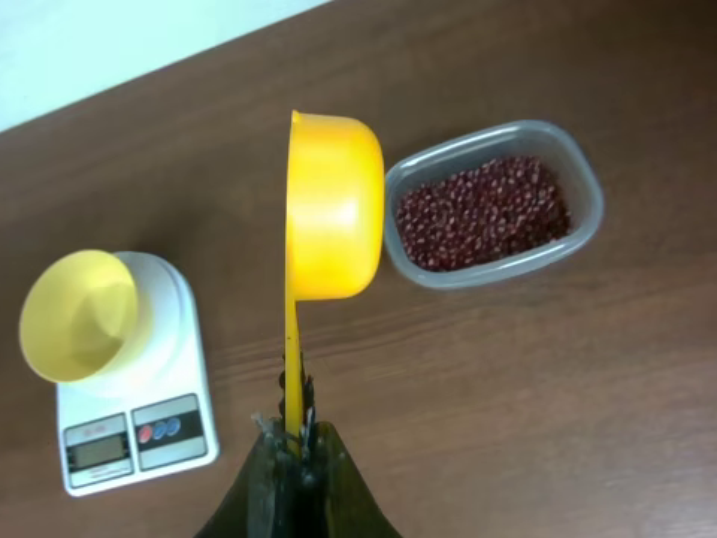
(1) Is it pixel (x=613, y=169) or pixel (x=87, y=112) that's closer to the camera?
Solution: Pixel (x=613, y=169)
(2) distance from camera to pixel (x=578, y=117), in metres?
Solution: Approximately 0.485 m
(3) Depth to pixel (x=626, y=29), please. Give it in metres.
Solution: Approximately 0.511 m
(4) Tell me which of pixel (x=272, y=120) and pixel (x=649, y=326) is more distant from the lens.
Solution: Pixel (x=272, y=120)
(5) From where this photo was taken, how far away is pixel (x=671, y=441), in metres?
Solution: Approximately 0.384 m
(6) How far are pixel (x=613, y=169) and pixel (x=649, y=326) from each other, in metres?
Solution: Approximately 0.145 m
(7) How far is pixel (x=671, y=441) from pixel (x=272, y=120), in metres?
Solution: Approximately 0.471 m
